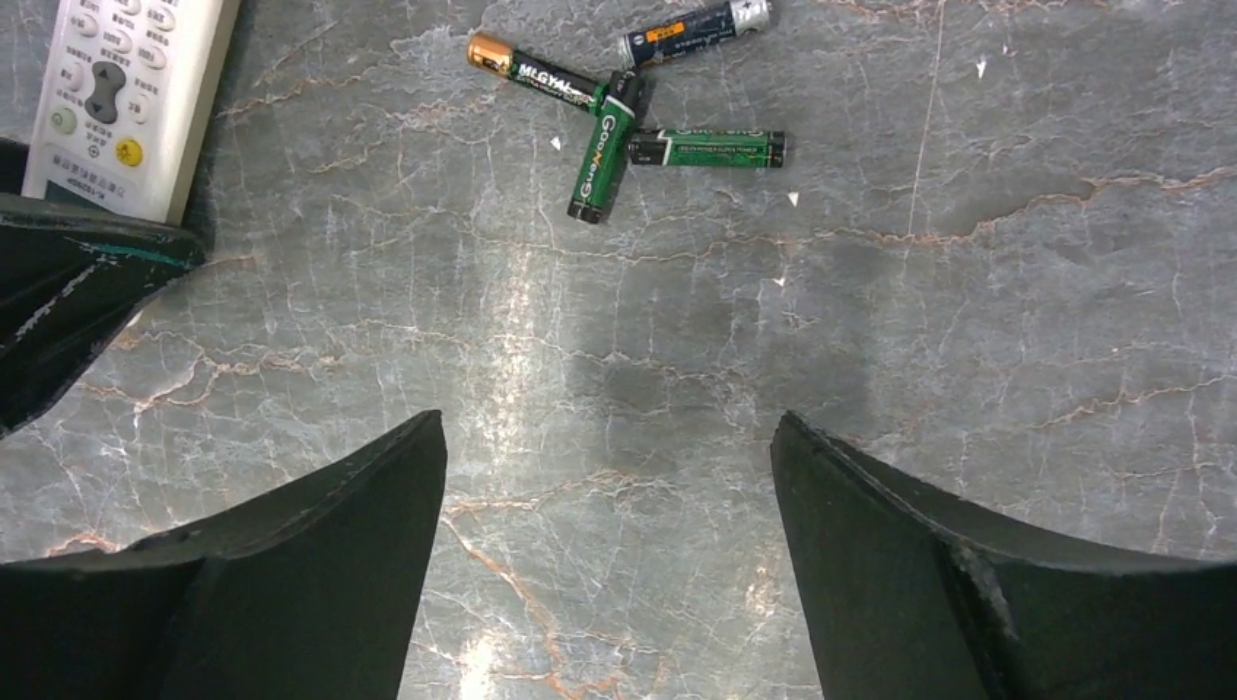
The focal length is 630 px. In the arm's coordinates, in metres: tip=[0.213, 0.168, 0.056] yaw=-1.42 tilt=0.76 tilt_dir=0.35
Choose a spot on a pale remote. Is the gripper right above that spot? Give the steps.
Pale remote: at (134, 61)
Spot straight below the gripper: (640, 383)
Error right in the picture ~ -0.151 m
Error up in the picture ~ 0.099 m
Picture right, in the arm's axes = (cos(yaw), sin(yaw)) = (cos(-1.42), sin(-1.42)) = (0.150, -0.989)
Picture up, in the arm's axes = (-sin(yaw), cos(yaw)) = (0.989, 0.150)
Move = error right * picture right + error up * picture up = -0.151 * (0.150, -0.989) + 0.099 * (0.989, 0.150) = (0.075, 0.164) m
Goal = tip + move = (0.213, 0.168) + (0.075, 0.164) = (0.288, 0.332) m
Length of the move = sqrt(0.075**2 + 0.164**2) = 0.180 m
Lined up (within 0.02 m)? 0.180 >= 0.02, so no
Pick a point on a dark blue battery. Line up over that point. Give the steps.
Dark blue battery: at (676, 44)
Spot straight below the gripper: (640, 383)
Error right in the picture ~ 0.011 m
Error up in the picture ~ 0.097 m
Picture right, in the arm's axes = (cos(yaw), sin(yaw)) = (cos(-1.42), sin(-1.42)) = (0.150, -0.989)
Picture up, in the arm's axes = (-sin(yaw), cos(yaw)) = (0.989, 0.150)
Move = error right * picture right + error up * picture up = 0.011 * (0.150, -0.989) + 0.097 * (0.989, 0.150) = (0.098, 0.004) m
Goal = tip + move = (0.213, 0.168) + (0.098, 0.004) = (0.311, 0.172) m
Length of the move = sqrt(0.098**2 + 0.004**2) = 0.098 m
Lined up already (within 0.02 m)? 0.098 >= 0.02, so no
